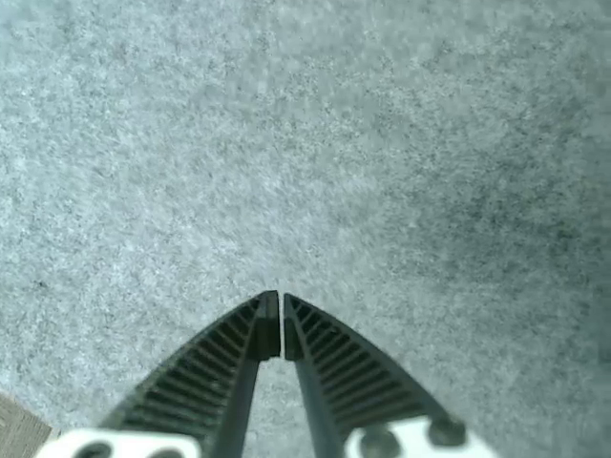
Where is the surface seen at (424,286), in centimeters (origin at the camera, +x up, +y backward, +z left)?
(-3.1, -23.2, -6.5)

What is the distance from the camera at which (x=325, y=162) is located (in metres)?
0.243

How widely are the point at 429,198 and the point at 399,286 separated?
5.0cm

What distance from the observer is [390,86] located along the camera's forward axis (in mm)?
236

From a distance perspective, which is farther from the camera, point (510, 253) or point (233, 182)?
point (233, 182)

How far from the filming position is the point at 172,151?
0.261 meters

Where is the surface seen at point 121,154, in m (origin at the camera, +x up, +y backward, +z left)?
(0.046, -0.266, 0.112)

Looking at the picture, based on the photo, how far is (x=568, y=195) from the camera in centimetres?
22.0

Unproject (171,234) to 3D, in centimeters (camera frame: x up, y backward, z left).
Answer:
(-0.3, -26.1, 8.0)

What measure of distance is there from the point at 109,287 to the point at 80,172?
0.075 metres

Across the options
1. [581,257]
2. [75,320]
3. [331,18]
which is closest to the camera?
[581,257]

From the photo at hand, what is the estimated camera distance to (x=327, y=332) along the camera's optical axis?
4.42 inches

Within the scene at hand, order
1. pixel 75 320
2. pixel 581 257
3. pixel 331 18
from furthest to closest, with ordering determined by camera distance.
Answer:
pixel 75 320
pixel 331 18
pixel 581 257

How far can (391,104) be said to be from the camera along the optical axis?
236 millimetres

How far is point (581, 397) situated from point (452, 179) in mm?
128

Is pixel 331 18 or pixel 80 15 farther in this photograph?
pixel 80 15

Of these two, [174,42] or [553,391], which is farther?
[174,42]

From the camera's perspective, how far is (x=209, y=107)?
0.841ft

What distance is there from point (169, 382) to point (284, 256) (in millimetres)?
156

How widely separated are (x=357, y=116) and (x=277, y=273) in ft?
0.325

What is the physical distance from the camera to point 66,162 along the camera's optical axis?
0.273 meters

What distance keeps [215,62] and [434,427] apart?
0.236 meters

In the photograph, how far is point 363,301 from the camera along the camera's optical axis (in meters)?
0.238
